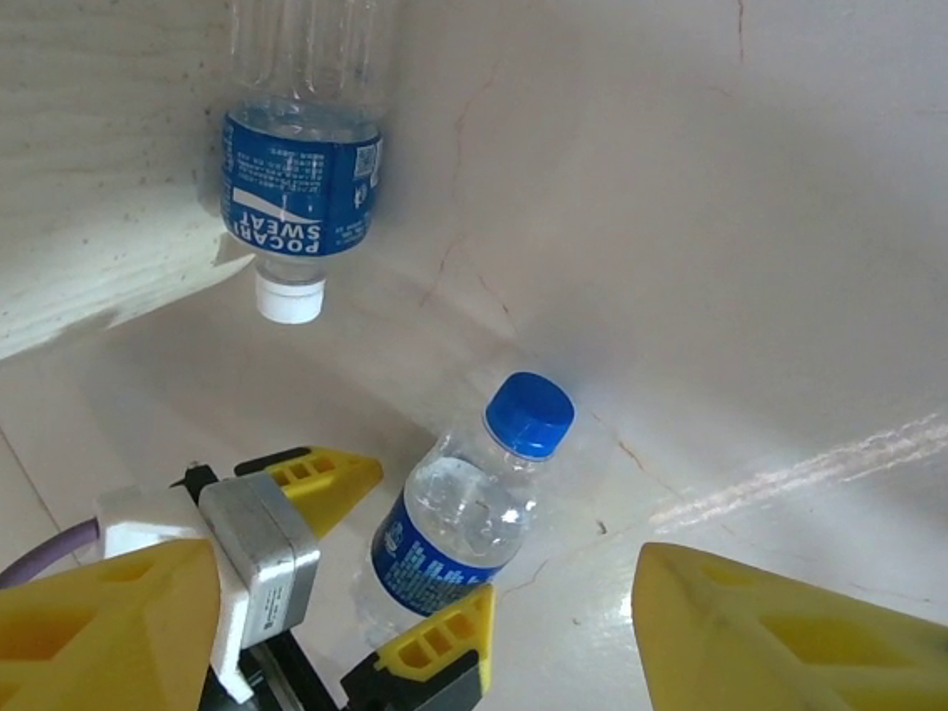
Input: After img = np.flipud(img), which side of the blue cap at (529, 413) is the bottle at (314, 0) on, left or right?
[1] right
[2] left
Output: 2
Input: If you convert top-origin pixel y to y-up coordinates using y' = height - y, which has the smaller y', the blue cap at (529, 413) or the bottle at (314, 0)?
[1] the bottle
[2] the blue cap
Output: 2
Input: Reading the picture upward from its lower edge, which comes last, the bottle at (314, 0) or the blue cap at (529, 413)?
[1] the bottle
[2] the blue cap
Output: 1
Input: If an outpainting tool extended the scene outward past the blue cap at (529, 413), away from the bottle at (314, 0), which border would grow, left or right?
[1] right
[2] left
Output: 1
